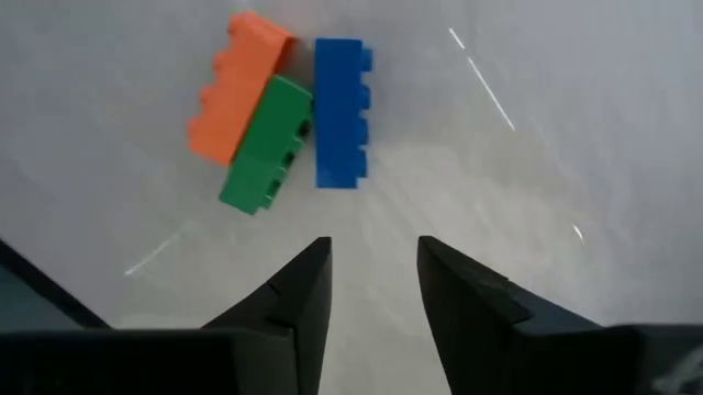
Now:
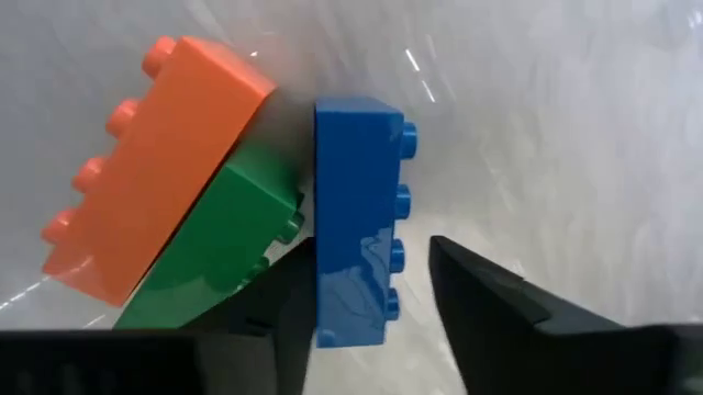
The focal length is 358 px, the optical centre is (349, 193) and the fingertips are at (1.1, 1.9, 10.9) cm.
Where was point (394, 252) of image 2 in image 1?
[360, 128]
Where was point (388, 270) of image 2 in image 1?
[358, 141]
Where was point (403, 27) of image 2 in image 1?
out of view
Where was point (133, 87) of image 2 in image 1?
[222, 42]
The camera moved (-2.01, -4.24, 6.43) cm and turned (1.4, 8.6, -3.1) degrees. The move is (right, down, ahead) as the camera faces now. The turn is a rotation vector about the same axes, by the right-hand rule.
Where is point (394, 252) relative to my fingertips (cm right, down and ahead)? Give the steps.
In image 1: (360, 128)
Lens distortion: small
Corrected for the turn = (360, 128) rotated by (-1.4, -8.6, 3.1) degrees = (309, 136)
Parallax in y = 136 - 252 = -116 px
Pixels from centre = 136 - 193 = -57 px
Depth = (focal length * move down - pixels from centre * move ahead) / parallax = (358 * (-4.24) - (-57) * 6.43) / (-116) = (-1517.92 - (-366.51)) / (-116) = -1151.41 / (-116) = 9.9 cm
Right of the camera = (x - centre x) * depth / focal length = (394 - 349) * 9.9 / 358 = 1.2 cm
Down from the camera = (y - centre y) * depth / focal length = (252 - 193) * 9.9 / 358 = 1.6 cm
From the fingertips = (right, down, depth) - fingertips = (1.2, 1.6, 9.9) - (1.1, 1.9, 10.9) = (0.1, -0.3, -1.0) cm
Between the fingers? yes
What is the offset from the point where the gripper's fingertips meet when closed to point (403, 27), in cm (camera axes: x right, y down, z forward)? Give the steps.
In image 1: out of view, so can't triangulate
Depth: about 10.7 cm
Right of the camera = (x - centre x) * depth / focal length = (403 - 349) * 10.7 / 358 = 1.6 cm
Down from the camera = (y - centre y) * depth / focal length = (27 - 193) * 10.7 / 358 = -5.0 cm
From the fingertips = (right, down, depth) - fingertips = (1.6, -5.0, 10.7) - (1.1, 1.9, 10.9) = (0.5, -6.9, -0.2) cm
Between the fingers? no
